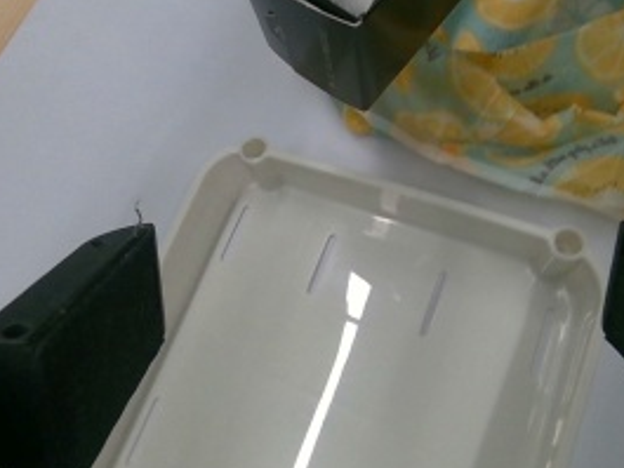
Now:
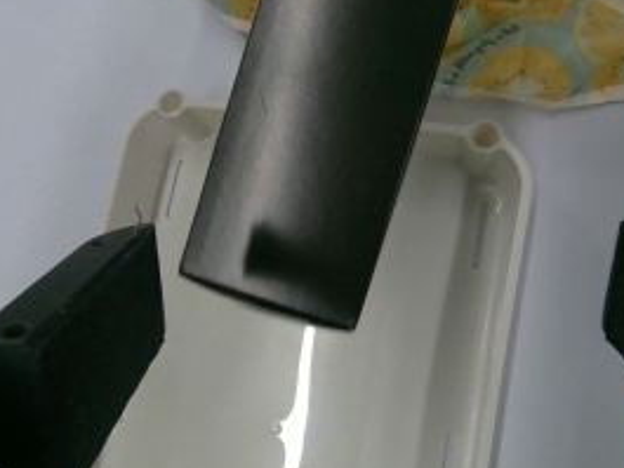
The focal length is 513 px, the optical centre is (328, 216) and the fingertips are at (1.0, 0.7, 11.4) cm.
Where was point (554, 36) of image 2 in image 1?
out of view
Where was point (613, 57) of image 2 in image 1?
out of view
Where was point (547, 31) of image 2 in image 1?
out of view
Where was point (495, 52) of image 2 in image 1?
[589, 160]
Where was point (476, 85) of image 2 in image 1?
[564, 188]
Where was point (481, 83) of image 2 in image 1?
[569, 187]
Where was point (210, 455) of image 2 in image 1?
out of view
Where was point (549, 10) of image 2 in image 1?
out of view
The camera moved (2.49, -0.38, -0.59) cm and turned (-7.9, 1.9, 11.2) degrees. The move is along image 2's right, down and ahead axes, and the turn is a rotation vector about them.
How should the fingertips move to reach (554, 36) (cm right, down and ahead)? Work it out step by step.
In image 1: out of view, so can't triangulate
Depth by eye: about 22.9 cm
Right of the camera = (x - centre x) * depth / focal length = (554 - 328) * 22.9 / 513 = 10.1 cm
Down from the camera = (y - centre y) * depth / focal length = (36 - 216) * 22.9 / 513 = -8.0 cm
Offset = (right, down, depth) - fingertips = (10.1, -8.0, 22.9) - (1.0, 0.7, 11.4) = (9.1, -8.7, 11.5) cm
If I closed now, would that point be between the fingertips? no
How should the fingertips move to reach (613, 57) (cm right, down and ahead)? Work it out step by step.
In image 1: out of view, so can't triangulate
Depth by eye: about 22.0 cm
Right of the camera: about 12.4 cm
Down from the camera: about -6.9 cm
Offset = (right, down, depth) - fingertips = (12.4, -6.9, 22.0) - (1.0, 0.7, 11.4) = (11.4, -7.6, 10.6) cm
If I closed now, would that point be between the fingertips? no
